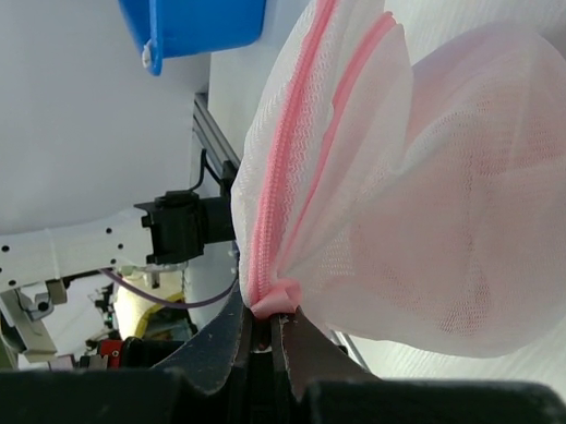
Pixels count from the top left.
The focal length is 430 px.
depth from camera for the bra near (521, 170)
15.8 cm.
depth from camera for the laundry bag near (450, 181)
15.7 cm.
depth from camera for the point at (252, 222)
11.4 cm.
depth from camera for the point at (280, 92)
11.3 cm.
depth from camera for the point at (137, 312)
188.3 cm.
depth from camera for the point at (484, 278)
16.0 cm.
